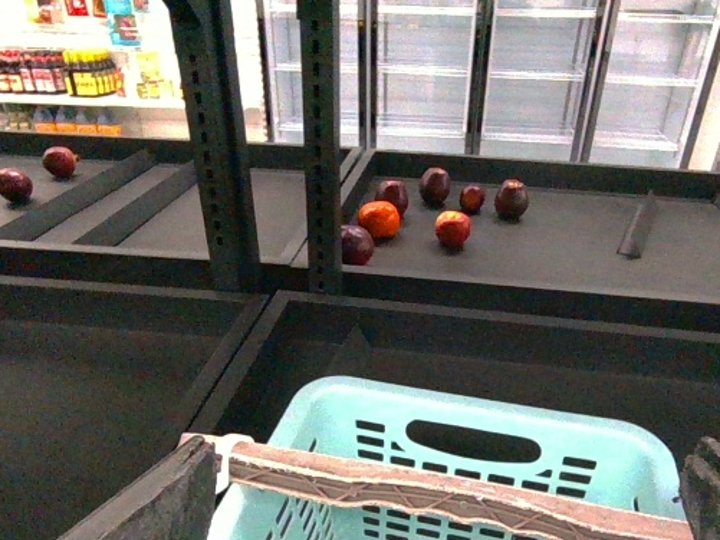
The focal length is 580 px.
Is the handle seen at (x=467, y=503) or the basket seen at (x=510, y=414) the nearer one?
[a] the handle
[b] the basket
[a] the handle
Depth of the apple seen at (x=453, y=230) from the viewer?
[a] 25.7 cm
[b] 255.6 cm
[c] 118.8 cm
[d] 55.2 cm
[c] 118.8 cm
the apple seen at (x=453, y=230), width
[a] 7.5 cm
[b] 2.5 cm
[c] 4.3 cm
[a] 7.5 cm
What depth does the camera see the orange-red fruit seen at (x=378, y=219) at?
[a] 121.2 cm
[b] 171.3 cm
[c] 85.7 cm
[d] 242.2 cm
[a] 121.2 cm
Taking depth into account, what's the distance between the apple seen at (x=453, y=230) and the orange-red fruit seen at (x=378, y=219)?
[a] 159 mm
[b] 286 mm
[a] 159 mm
